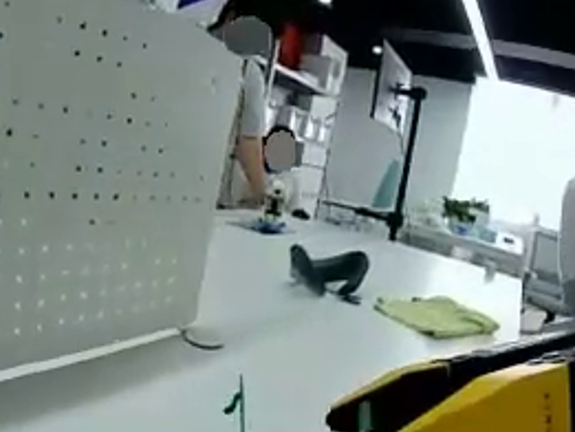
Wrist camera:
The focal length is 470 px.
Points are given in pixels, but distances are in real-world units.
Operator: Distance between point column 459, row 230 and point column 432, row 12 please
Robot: About 2571 millimeters.
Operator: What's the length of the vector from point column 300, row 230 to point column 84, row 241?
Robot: About 1394 millimeters.
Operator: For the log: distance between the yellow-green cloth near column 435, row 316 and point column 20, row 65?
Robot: About 843 millimeters.
